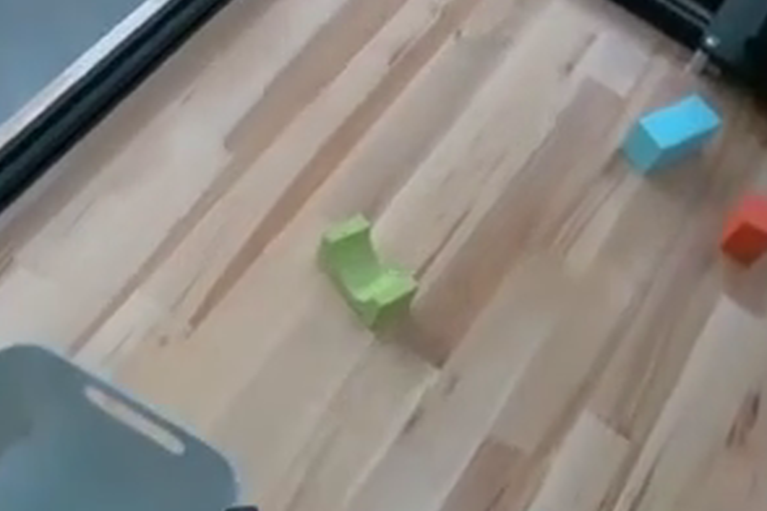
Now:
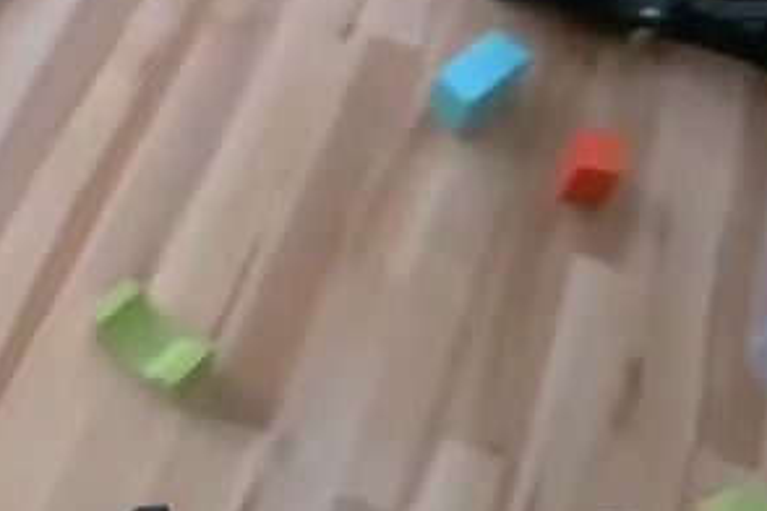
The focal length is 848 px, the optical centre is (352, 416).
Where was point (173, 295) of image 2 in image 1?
[387, 240]
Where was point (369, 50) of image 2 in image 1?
[583, 87]
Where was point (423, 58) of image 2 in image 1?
[628, 105]
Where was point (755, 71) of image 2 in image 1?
out of view
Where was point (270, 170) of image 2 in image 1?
[484, 162]
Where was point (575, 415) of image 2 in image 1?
[697, 423]
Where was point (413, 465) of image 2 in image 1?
[555, 425]
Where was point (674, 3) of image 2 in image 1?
out of view
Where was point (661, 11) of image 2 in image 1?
out of view
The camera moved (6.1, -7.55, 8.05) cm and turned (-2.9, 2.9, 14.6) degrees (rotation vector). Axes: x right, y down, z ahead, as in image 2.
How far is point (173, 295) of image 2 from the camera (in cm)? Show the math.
Match in image 1: (387, 240)
Lens distortion: small
Without the rotation = (387, 240) rotated by (2.9, -2.9, -14.6) degrees = (293, 197)
Disparity in x = 293 − 173 = 120 px
Pixels from centre = 293 − 352 = -59 px
Depth = (focal length × move right − pixels from centre × move ahead) ÷ disparity = (848 × 6.1 − (-59) × 8.05) ÷ 120 = (5172.8 − (-474.95)) ÷ 120 = 5647.75 ÷ 120 = 47.1 cm
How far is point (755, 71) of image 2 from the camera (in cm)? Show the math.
Match in image 1: out of view, so can't triangulate
Depth by eye ≈ 59.1 cm
